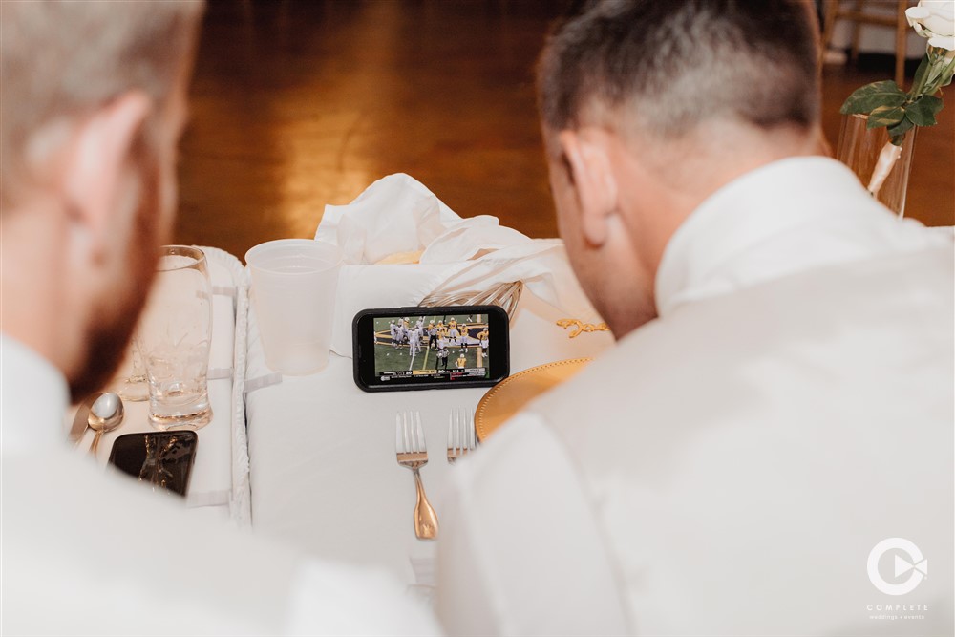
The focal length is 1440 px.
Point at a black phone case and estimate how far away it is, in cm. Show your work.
Location: (397, 311)
Endpoints: (351, 350), (510, 350)
Apparent span = 510 − 351 = 159 px
True span ≈ 15.0 cm
Distance = focal length × true span ÷ apparent span = 1440 × 15.0 ÷ 159 = 135.8 cm
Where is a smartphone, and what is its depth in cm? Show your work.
Location: (430, 348)
Endpoints: (353, 351), (508, 344)
Apparent span = √((508 − 353)² + (351 − 344)²) = 155 px
True span ≈ 14.6 cm
Distance = focal length × true span ÷ apparent span = 1440 × 14.6 ÷ 155 = 135.6 cm
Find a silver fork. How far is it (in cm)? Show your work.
Location: (414, 462)
Endpoints: (405, 412), (429, 539)
Apparent span = √((429 − 405)² + (539 − 412)²) = 129 px
True span ≈ 11.1 cm
Distance = focal length × true span ÷ apparent span = 1440 × 11.1 ÷ 129 = 123.9 cm
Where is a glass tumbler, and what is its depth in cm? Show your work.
Location: (179, 339)
Endpoints: (177, 427), (180, 245)
Apparent span = √((180 − 177)² + (427 − 245)²) = 182 px
True span ≈ 15.9 cm
Distance = focal length × true span ÷ apparent span = 1440 × 15.9 ÷ 182 = 125.8 cm
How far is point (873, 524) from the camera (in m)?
0.891
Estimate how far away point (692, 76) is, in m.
1.000
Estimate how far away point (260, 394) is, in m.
1.346
